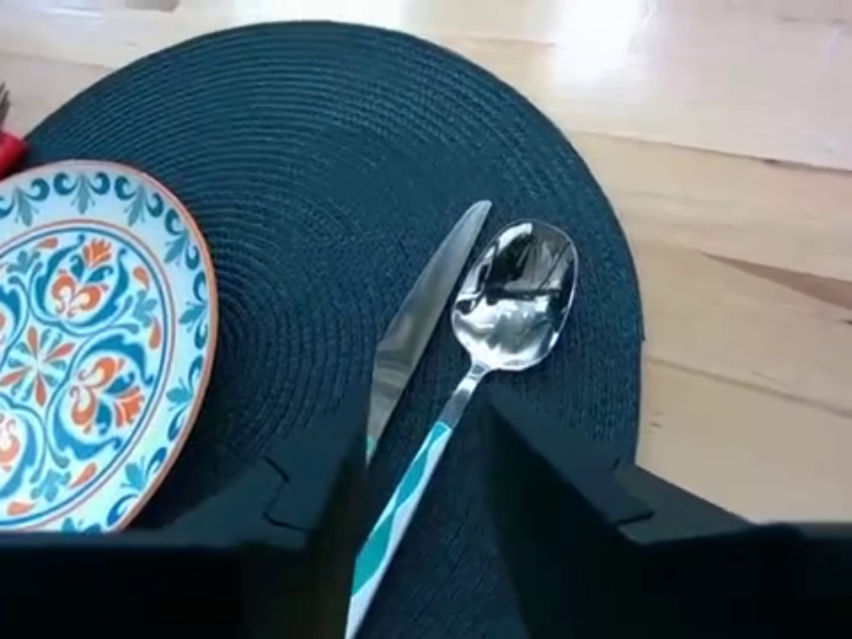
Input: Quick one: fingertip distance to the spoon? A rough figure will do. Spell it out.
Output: eleven centimetres
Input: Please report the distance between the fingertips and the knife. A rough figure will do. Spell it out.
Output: thirteen centimetres
